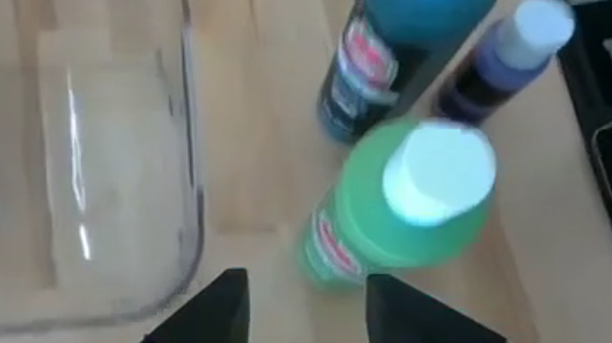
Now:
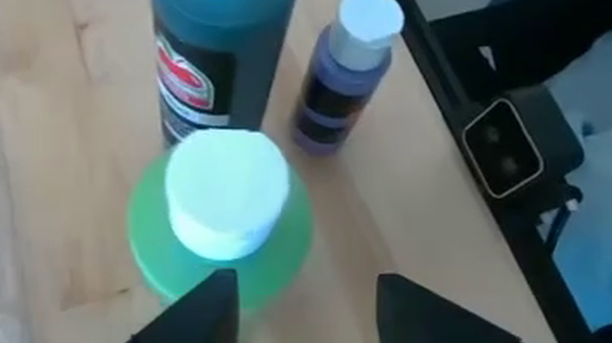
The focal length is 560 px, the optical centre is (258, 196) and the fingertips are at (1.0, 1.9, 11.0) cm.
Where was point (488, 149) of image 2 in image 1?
out of view
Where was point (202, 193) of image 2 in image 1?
[428, 175]
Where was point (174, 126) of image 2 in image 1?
[343, 96]
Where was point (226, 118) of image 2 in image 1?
[396, 96]
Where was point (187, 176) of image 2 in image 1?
[418, 161]
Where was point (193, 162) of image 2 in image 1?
[423, 150]
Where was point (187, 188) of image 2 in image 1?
[419, 168]
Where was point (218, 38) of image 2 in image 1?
[418, 37]
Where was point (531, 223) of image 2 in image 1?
out of view
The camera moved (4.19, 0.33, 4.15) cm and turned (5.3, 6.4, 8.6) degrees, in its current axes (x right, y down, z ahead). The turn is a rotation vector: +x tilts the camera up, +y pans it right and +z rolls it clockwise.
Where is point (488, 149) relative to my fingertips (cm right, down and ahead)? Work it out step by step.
Match in image 1: out of view, so can't triangulate
Depth ≈ 29.1 cm
Right of the camera = (x - centre x) × depth / focal length = (488 - 258) × 29.1 / 560 = 12.0 cm
Down from the camera = (y - centre y) × depth / focal length = (149 - 196) × 29.1 / 560 = -2.4 cm
From the fingertips = (right, down, depth) - fingertips = (12.0, -2.4, 29.1) - (1.0, 1.9, 11.0) = (11.0, -4.3, 18.1) cm
Would the fingertips close on that exact spot? no
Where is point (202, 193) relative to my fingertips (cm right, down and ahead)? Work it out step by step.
Match in image 1: (428, 175)
Lens distortion: small
Without the rotation = (428, 175) rotated by (-5.3, -6.4, -8.6) degrees = (361, 207)
Parallax in x = 361 - 202 = 159 px
Pixels from centre = 361 - 258 = 103 px
Depth = (focal length × move right - pixels from centre × move ahead) / parallax = (560 × 4.19 - 103 × 4.15) / 159 = (2346.4 - 427.45) / 159 = 1918.95 / 159 = 12.1 cm
Right of the camera = (x - centre x) × depth / focal length = (202 - 258) × 12.1 / 560 = -1.2 cm
Down from the camera = (y - centre y) × depth / focal length = (193 - 196) × 12.1 / 560 = -0.1 cm
From the fingertips = (right, down, depth) - fingertips = (-1.2, -0.1, 12.1) - (1.0, 1.9, 11.0) = (-2.2, -2.0, 1.1) cm
Would the fingertips close on that exact spot? no
